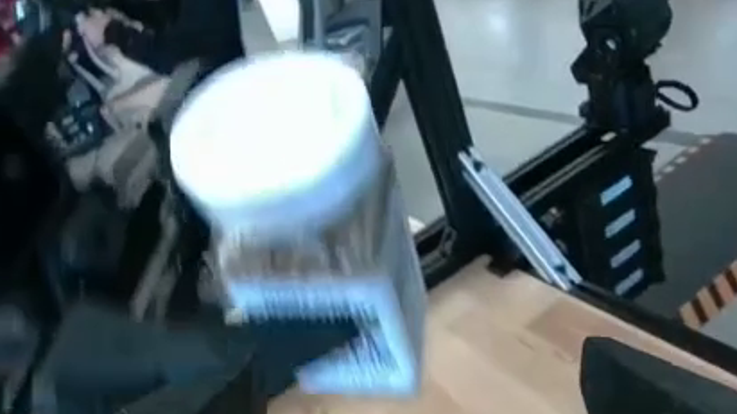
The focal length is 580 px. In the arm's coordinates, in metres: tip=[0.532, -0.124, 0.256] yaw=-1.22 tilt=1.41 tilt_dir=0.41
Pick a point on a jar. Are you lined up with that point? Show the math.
Jar: pixel (291, 205)
Going straight down, the gripper lands: below the picture
Offset right in the picture ≈ -0.023 m
Offset up in the picture ≈ 0.041 m
Picture right, in the arm's axes = (cos(yaw), sin(yaw)) = (cos(-1.22), sin(-1.22)) = (0.344, -0.939)
Picture up, in the arm's axes = (-sin(yaw), cos(yaw)) = (0.939, 0.344)
Move = offset right × picture right + offset up × picture up = -0.023 × (0.344, -0.939) + 0.041 × (0.939, 0.344) = (0.031, 0.036) m
Goal = tip + move = (0.532, -0.124) + (0.031, 0.036) = (0.563, -0.088) m
Distance to move = √(0.031² + 0.036²) = 0.048 m
Lined up (within 0.02 m)? 0.048 ≥ 0.02, so no
